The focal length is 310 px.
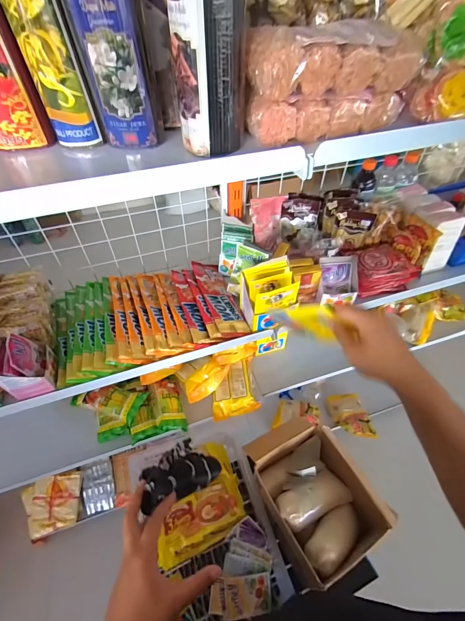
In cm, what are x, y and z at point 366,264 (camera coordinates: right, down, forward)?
(32.8, -11.2, 75.6)

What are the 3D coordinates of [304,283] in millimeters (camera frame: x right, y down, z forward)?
(168, -63, 717)

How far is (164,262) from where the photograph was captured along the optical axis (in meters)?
0.836

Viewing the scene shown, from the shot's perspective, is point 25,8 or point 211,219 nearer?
point 25,8

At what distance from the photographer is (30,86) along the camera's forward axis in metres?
0.384

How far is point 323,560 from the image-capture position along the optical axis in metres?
0.661

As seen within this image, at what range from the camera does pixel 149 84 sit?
383 millimetres

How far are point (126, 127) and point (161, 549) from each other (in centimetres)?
90.1

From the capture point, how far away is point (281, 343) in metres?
1.059

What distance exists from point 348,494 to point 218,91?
0.907m

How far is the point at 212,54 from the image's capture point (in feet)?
1.097

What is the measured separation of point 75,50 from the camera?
36.0cm

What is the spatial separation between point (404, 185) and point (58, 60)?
83.6 centimetres

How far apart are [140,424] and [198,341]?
15.20 inches

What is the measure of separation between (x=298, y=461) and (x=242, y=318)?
447mm

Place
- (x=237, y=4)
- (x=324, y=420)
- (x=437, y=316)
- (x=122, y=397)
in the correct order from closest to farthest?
1. (x=237, y=4)
2. (x=122, y=397)
3. (x=437, y=316)
4. (x=324, y=420)

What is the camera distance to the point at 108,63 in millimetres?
351

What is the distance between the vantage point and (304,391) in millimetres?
1421

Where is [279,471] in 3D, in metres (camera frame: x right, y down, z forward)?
(0.127, 0.432, 0.828)

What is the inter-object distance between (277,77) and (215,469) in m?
0.558

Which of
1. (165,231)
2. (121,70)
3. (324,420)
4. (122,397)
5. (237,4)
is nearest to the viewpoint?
(237,4)

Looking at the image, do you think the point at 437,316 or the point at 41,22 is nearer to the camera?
the point at 41,22

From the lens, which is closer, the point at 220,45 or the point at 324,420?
the point at 220,45
